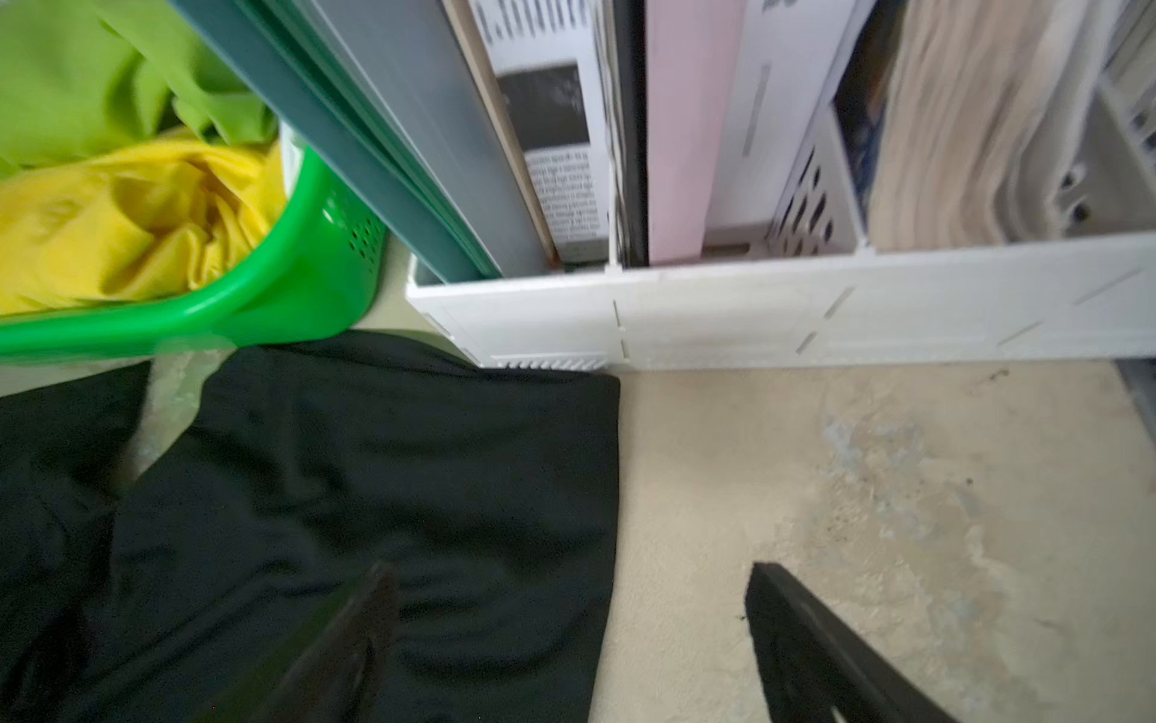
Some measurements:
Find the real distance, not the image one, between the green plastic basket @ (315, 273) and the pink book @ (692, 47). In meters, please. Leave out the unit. 0.207
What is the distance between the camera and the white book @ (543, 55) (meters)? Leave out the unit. 0.141
